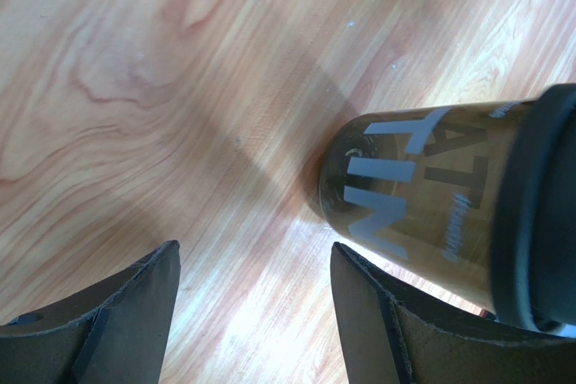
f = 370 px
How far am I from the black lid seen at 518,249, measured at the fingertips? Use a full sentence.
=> Measured from the fingertips, the black lid seen at 518,249 is 8.8 cm away.
